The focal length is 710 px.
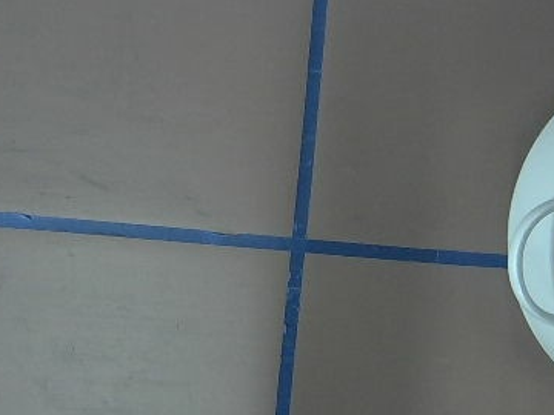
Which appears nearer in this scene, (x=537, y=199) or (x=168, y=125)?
(x=537, y=199)

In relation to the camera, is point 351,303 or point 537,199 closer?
point 537,199

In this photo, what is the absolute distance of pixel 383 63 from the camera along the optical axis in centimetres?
49.4

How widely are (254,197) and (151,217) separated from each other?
73 millimetres

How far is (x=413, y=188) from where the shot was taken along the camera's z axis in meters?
0.499

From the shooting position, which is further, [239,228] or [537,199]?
[239,228]

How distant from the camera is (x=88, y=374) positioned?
1.633 feet

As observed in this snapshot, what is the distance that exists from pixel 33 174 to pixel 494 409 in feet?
1.195

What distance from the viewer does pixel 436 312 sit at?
0.504m

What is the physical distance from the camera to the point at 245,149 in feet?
1.620

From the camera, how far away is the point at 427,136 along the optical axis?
1.633ft

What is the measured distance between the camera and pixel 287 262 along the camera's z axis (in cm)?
49.9

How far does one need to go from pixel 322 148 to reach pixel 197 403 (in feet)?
0.656

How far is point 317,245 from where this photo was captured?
499 millimetres

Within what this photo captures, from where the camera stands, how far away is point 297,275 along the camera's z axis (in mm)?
500

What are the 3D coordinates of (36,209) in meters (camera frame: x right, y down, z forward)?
(-0.168, 0.002, 0.491)

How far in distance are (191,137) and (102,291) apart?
124 mm

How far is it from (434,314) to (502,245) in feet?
0.223

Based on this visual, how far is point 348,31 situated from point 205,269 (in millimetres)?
193

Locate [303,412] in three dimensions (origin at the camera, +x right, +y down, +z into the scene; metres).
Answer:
(0.019, 0.145, 0.505)

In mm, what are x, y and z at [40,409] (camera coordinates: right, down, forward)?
(-167, 143, 498)
